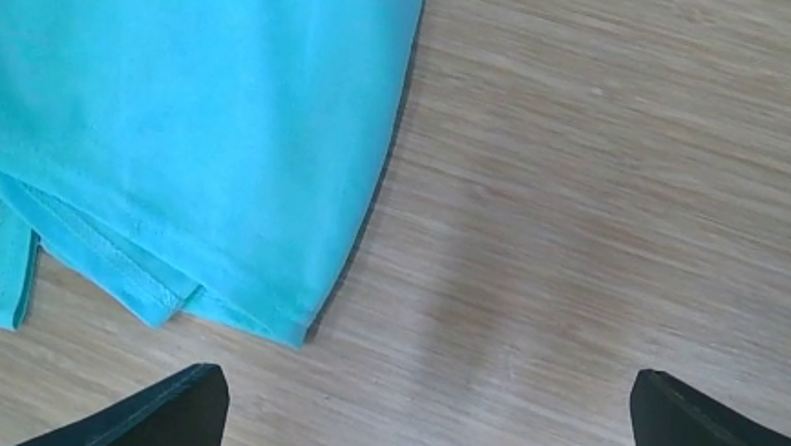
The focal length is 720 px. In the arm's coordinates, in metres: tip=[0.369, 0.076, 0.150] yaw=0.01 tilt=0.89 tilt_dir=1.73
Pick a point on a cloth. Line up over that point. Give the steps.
Cloth: pixel (150, 55)
Spot straight below the gripper: (488, 343)
Gap right in the picture ≈ -0.128 m
Gap up in the picture ≈ 0.111 m
Picture right, in the arm's axes = (cos(yaw), sin(yaw)) = (cos(0.01), sin(0.01)) = (1.000, 0.010)
Picture up, in the arm's axes = (-sin(yaw), cos(yaw)) = (-0.010, 1.000)
Move = gap right × picture right + gap up × picture up = -0.128 × (1.000, 0.010) + 0.111 × (-0.010, 1.000) = (-0.129, 0.110) m
New position = tip + move = (0.369, 0.076) + (-0.129, 0.110) = (0.240, 0.186) m
Length of the move = √((-0.129)² + 0.110²) = 0.170 m
Already lined up (within 0.02 m)? 0.170 ≥ 0.02, so no
